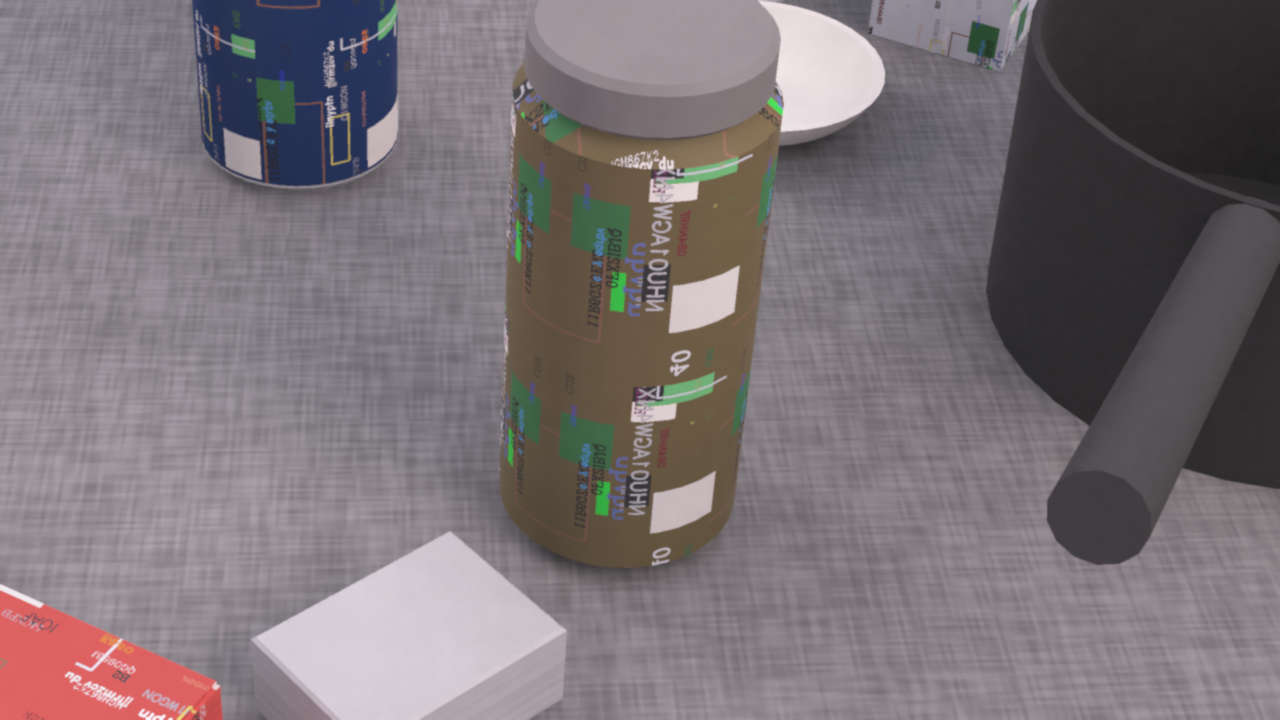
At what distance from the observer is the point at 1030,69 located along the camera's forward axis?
63.8 centimetres

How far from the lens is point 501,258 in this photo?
2.283 ft

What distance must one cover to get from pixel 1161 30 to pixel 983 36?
97mm

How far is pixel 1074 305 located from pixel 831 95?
17.5 centimetres

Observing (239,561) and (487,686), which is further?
(239,561)

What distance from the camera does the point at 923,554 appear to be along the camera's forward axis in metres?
0.600

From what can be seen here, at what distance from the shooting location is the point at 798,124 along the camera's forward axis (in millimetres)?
763

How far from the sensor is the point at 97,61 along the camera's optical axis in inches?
30.44

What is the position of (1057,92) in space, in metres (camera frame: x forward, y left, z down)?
(0.615, -0.119, -0.076)

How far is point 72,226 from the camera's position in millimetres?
694

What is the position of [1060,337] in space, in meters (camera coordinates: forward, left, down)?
(0.645, -0.125, -0.007)

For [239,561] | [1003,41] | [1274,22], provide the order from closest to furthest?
1. [239,561]
2. [1274,22]
3. [1003,41]

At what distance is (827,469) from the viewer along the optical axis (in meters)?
0.626

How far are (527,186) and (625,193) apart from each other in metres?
0.030

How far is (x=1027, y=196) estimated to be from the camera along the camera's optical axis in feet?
2.118

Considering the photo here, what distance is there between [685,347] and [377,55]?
21.2cm

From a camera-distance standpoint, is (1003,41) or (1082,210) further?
(1003,41)
